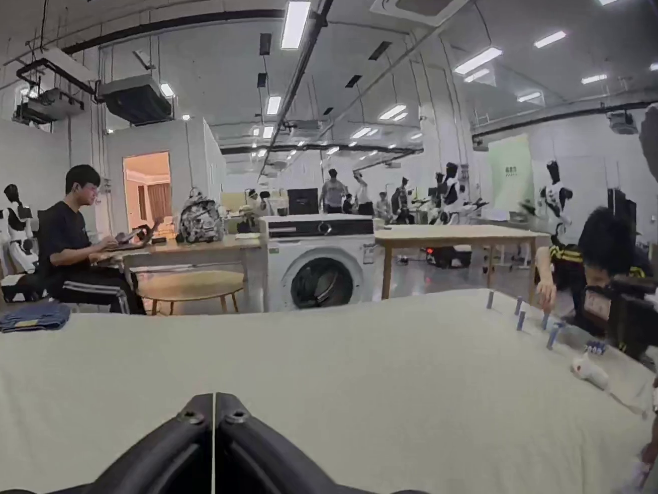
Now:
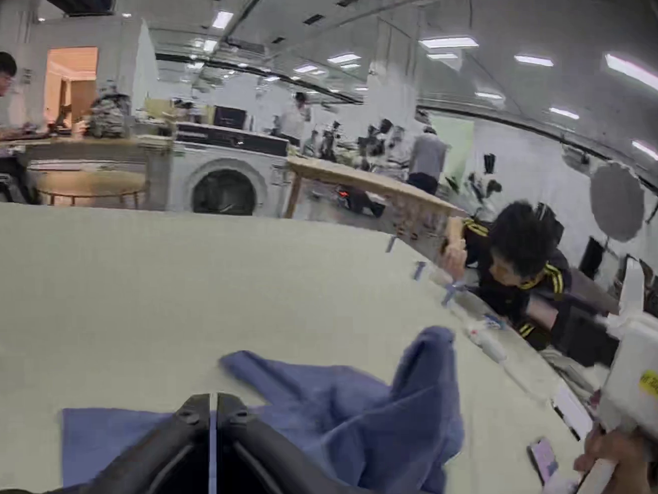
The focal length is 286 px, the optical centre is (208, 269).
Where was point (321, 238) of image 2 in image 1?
[426, 313]
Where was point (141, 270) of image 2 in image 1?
[267, 380]
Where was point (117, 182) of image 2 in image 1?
[217, 283]
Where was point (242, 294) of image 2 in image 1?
[367, 390]
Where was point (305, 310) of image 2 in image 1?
[428, 395]
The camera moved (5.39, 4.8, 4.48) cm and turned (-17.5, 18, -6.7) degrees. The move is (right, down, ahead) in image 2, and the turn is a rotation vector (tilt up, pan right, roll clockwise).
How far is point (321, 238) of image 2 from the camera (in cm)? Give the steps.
In image 1: (426, 313)
Lens distortion: too large to triangulate
Depth by eye ≈ 87.6 cm
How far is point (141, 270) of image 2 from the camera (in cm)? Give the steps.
In image 1: (267, 380)
Lens distortion: too large to triangulate
Depth by eye ≈ 55.2 cm
